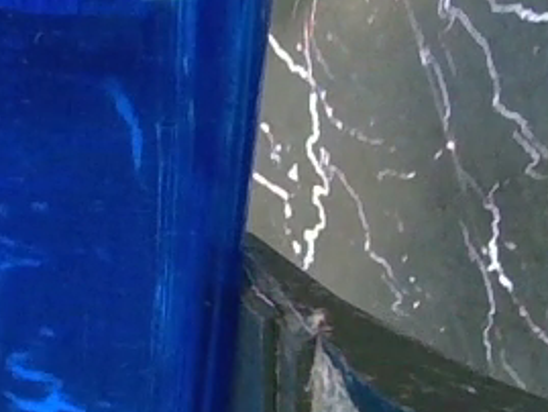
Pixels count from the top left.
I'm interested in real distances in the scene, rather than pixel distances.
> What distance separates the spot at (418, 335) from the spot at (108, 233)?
23.7 cm.
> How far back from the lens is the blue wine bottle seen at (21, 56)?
9.8 cm.
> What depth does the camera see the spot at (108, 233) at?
10.7 cm.
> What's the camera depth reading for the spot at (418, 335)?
33.1 cm.
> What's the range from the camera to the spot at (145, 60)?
10.2 cm.
